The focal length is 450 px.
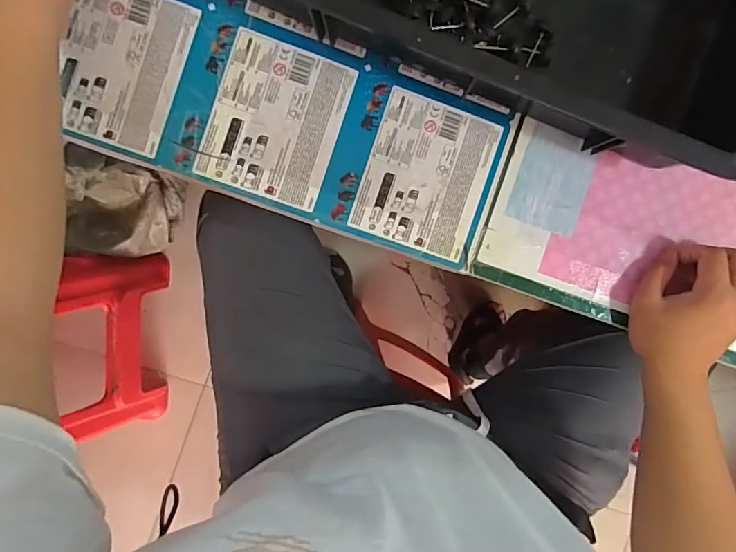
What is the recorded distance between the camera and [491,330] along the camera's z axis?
0.992m

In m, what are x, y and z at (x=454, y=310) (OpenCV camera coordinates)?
(0.226, 0.089, 1.135)

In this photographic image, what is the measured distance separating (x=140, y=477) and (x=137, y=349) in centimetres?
32.7

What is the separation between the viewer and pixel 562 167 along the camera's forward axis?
0.403m

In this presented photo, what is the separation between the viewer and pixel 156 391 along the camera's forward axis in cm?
112.8

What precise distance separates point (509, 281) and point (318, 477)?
0.780ft

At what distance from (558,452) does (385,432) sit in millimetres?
229

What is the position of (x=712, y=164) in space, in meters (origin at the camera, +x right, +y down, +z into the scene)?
(0.260, -0.084, 0.309)

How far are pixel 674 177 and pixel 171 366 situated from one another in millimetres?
1111

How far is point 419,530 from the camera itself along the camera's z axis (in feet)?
0.965

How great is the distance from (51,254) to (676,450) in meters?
0.535

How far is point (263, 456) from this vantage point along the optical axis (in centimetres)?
49.6

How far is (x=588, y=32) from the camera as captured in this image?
0.387 meters

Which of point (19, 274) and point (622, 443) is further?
point (622, 443)

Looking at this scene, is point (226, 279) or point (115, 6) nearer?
point (115, 6)

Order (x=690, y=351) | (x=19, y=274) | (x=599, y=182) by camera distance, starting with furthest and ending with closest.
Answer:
(x=599, y=182), (x=690, y=351), (x=19, y=274)

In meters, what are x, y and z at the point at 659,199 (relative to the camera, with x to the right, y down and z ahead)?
(0.281, -0.074, 0.400)

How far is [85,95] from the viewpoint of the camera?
1.332 ft

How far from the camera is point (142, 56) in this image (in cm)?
40.4

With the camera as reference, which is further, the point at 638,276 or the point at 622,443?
the point at 622,443

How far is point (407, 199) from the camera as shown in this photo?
40.8 cm

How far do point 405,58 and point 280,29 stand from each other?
0.114m

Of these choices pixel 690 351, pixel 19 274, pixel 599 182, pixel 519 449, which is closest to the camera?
pixel 19 274
